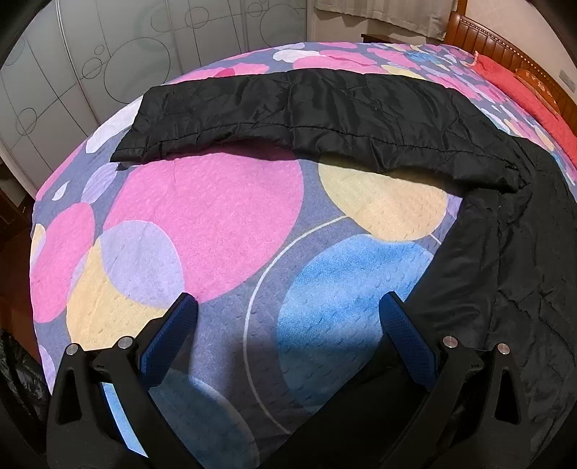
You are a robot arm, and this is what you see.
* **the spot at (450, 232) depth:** 11 cm
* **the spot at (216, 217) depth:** 12 cm
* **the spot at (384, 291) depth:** 10 cm
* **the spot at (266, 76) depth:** 18 cm
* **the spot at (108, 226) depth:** 12 cm
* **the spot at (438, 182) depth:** 14 cm
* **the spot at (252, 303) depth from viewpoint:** 10 cm
